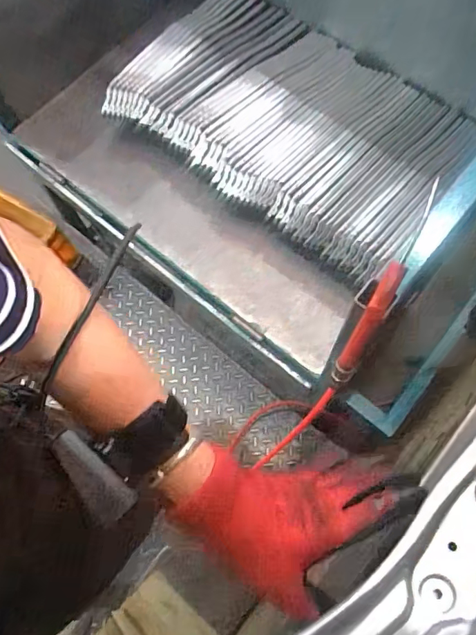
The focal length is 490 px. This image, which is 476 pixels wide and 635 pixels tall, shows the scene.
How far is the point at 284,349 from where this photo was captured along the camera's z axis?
94.4 cm

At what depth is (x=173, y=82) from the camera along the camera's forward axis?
1069 mm

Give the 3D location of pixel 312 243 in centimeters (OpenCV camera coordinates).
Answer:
(14.6, -14.3, 94.1)

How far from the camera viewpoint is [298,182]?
931 mm

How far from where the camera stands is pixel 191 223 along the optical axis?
105.2 cm

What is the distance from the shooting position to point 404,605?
32.0 centimetres

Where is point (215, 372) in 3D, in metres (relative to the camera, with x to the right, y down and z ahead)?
(-0.057, 0.145, 1.278)

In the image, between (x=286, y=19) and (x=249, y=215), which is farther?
(x=286, y=19)

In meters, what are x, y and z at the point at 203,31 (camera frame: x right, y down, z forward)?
(-0.076, -0.650, 1.123)

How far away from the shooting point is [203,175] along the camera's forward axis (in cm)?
102.4

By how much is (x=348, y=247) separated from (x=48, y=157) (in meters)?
0.70

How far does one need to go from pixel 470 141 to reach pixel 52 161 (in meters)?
0.89

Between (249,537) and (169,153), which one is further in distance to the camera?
(169,153)

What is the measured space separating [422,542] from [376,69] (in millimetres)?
1015

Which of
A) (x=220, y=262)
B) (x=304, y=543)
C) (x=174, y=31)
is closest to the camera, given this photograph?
(x=304, y=543)

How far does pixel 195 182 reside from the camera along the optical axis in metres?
1.04

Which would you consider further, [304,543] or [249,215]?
[249,215]

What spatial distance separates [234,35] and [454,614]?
1186 millimetres

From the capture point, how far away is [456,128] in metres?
1.01

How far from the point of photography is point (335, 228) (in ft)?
2.99

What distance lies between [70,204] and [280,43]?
0.59 metres

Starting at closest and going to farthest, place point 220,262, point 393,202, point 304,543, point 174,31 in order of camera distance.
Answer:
point 304,543
point 393,202
point 220,262
point 174,31

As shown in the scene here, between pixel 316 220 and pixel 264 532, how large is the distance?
69.5 cm
